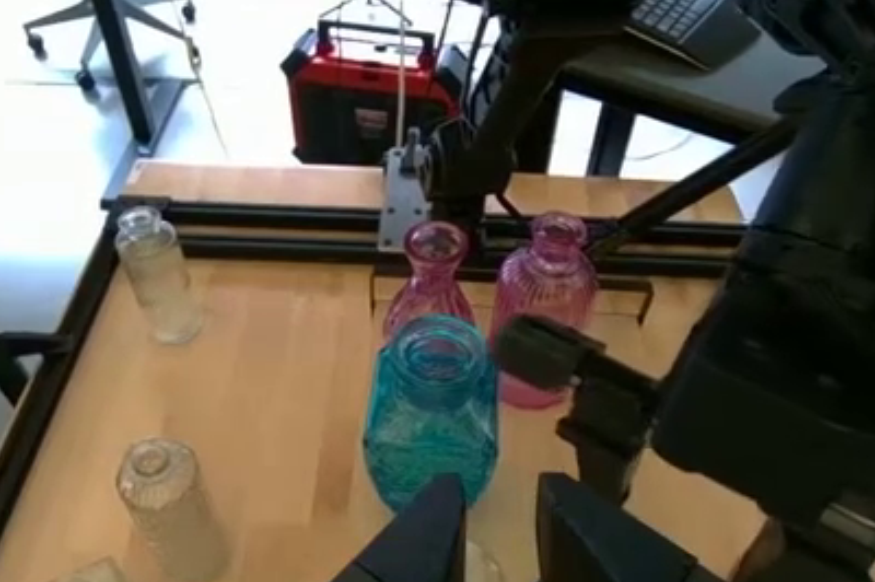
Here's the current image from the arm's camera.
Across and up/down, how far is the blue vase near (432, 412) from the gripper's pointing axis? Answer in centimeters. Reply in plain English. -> To center the blue vase near (432, 412) on the tool axis, the gripper moves 1 centimeter left and 8 centimeters down.
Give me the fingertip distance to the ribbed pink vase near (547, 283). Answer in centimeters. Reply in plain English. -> From the fingertips, the distance to the ribbed pink vase near (547, 283) comes to 32 centimeters.
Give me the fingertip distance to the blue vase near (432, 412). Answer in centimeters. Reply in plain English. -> From the fingertips, the distance to the blue vase near (432, 412) comes to 23 centimeters.
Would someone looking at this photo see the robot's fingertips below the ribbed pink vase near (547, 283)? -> Yes.
